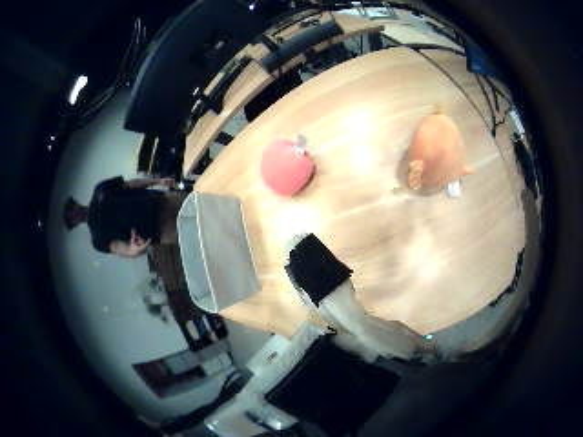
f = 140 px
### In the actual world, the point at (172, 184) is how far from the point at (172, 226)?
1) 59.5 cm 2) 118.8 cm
1

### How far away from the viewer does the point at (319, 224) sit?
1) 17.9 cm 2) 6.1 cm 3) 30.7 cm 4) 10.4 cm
3

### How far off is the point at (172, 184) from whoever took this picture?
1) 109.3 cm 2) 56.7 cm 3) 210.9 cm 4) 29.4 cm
1

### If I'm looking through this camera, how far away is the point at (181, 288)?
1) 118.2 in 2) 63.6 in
2

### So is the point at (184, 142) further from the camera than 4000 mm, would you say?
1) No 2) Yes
1

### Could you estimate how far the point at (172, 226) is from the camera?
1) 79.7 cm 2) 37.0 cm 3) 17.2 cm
1

